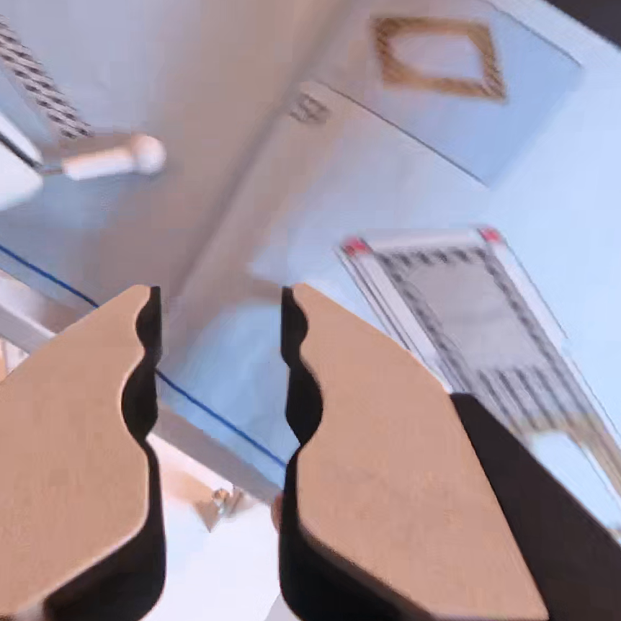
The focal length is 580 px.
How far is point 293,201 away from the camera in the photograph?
14.3 centimetres

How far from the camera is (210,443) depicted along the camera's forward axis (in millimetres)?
154

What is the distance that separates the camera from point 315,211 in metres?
0.142

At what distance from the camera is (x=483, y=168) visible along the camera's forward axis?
0.443 ft
